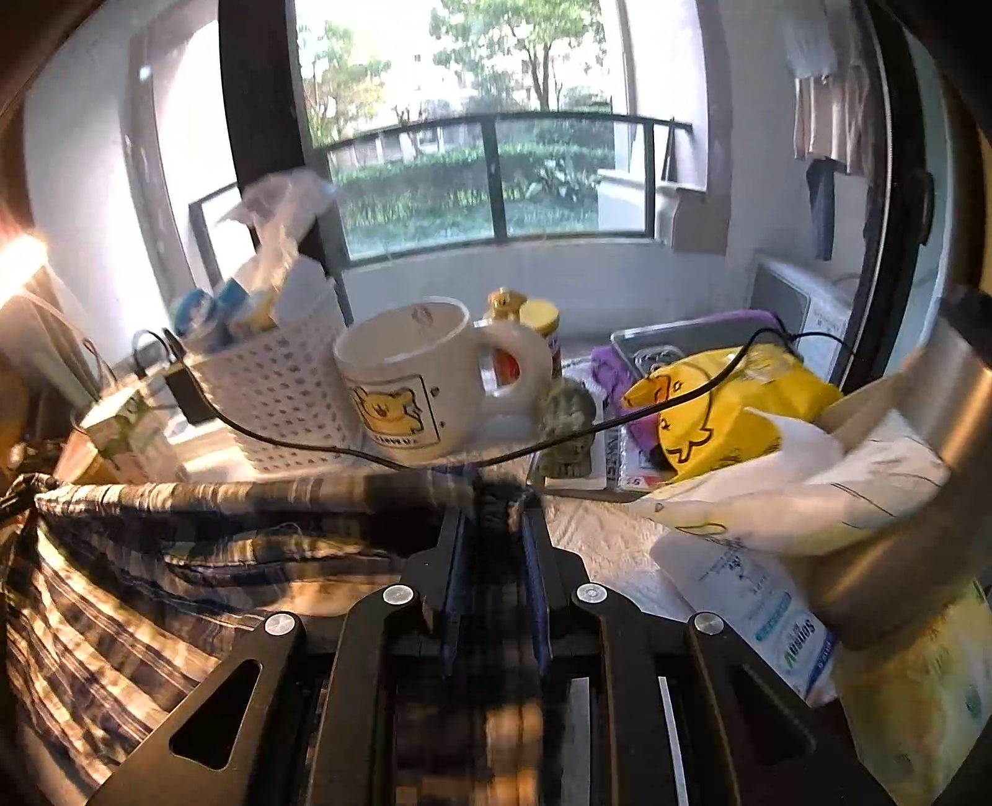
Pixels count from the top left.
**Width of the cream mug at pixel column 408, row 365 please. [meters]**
0.124 m

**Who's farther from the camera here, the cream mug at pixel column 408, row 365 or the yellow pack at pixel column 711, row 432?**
The cream mug

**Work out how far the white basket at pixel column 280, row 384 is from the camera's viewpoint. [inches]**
8.3 in

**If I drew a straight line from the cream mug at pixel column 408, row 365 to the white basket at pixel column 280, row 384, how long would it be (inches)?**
3.3 in

